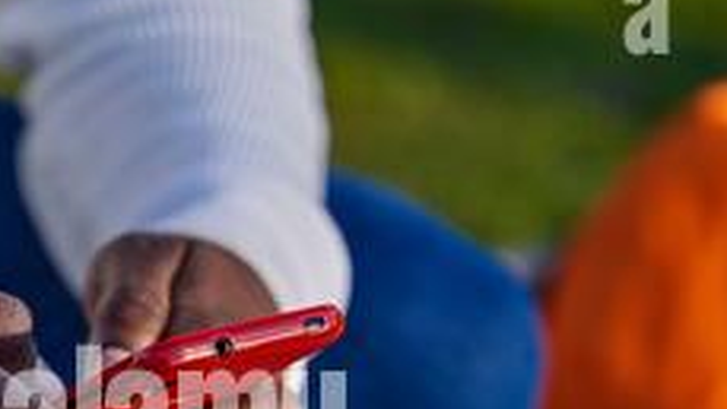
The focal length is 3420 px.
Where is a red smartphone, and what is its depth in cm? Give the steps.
Pixel: (217, 356)
Opposite edges: (71, 407), (341, 318)
Size in the image = √((341 − 71)² + (407 − 318)²) = 284 px
Actual size ≈ 8.5 cm
Distance from the camera = focal length × actual size / size in the image = 3420 × 8.5 / 284 = 102.4 cm
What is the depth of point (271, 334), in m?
1.024
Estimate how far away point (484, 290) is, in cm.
137.0
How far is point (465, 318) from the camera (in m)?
1.352
